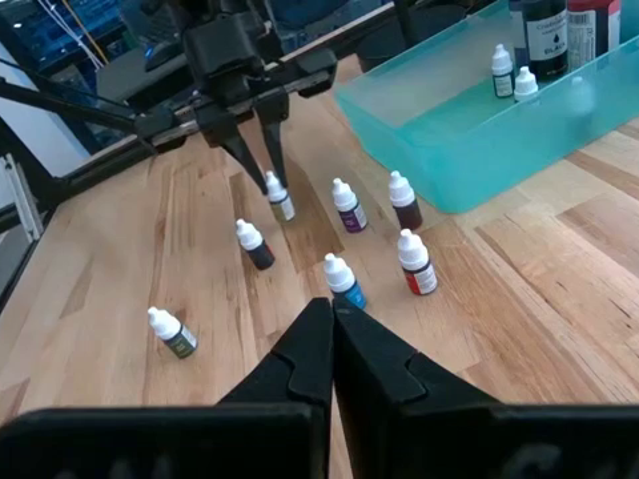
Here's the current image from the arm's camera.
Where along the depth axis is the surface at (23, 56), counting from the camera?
298 cm.
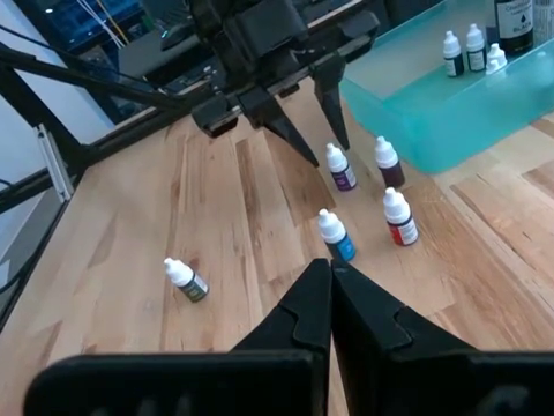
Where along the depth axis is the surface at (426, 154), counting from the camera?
30 cm.
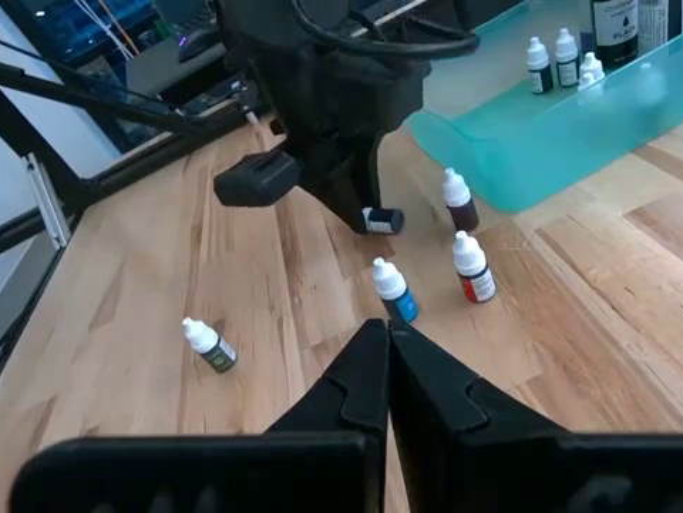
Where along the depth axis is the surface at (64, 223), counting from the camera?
67 cm.
